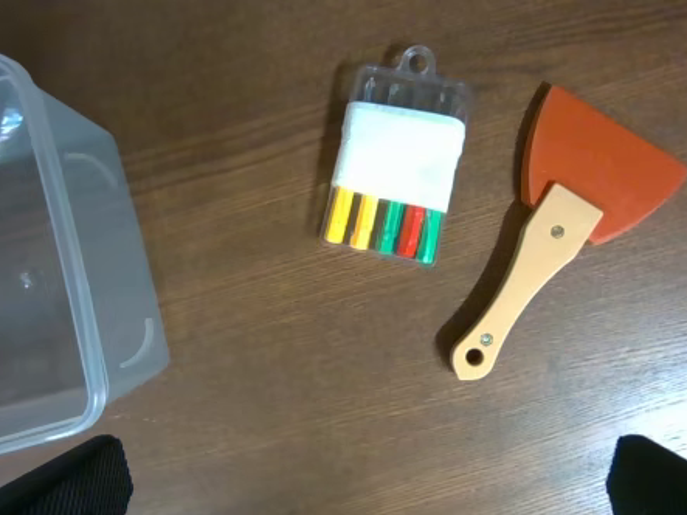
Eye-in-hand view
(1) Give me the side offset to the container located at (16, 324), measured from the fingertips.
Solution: 24.0 cm to the left.
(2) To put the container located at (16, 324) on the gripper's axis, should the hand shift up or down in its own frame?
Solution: Down.
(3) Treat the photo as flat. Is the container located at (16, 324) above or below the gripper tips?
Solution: Above.
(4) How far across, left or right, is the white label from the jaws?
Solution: 2.3 cm to the right.
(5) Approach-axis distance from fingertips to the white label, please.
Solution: 23.1 cm.
